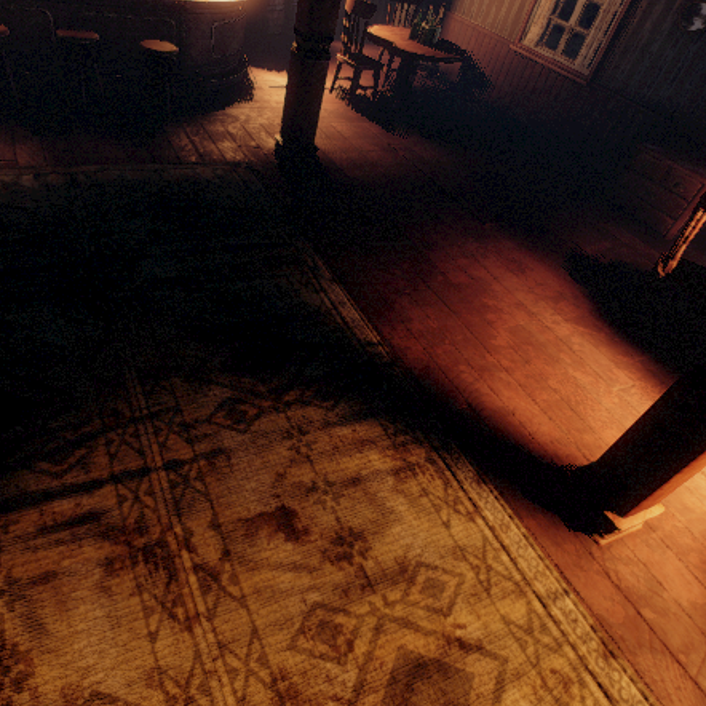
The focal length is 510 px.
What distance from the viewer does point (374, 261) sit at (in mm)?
4584

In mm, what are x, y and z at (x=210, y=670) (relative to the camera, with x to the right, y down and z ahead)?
(-586, 1289, 1962)

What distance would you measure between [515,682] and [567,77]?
26.0 ft

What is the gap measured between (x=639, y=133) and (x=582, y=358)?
4.37 metres

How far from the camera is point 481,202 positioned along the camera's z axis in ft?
19.7

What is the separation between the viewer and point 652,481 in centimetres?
269

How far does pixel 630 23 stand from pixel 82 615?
8.51 meters

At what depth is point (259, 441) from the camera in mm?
2829

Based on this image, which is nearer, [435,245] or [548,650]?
[548,650]

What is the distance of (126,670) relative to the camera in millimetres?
1877

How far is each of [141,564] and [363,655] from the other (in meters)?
1.06

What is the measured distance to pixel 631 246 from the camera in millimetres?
5947

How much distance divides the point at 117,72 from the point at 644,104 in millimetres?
6502

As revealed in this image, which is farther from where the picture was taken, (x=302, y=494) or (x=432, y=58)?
(x=432, y=58)

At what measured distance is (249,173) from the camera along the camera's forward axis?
523 centimetres

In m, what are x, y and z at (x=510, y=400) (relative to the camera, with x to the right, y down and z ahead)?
(1.06, 0.34, 3.68)

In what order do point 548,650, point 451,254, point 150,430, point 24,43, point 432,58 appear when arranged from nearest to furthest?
point 548,650 < point 150,430 < point 451,254 < point 24,43 < point 432,58

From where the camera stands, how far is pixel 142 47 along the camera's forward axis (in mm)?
5290

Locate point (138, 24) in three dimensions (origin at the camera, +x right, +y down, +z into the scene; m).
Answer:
(-2.52, -3.80, 5.85)

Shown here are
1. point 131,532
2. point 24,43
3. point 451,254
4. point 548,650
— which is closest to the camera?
point 131,532

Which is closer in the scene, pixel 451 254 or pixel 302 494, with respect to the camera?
pixel 302 494

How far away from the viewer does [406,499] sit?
282cm

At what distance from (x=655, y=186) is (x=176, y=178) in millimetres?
5288
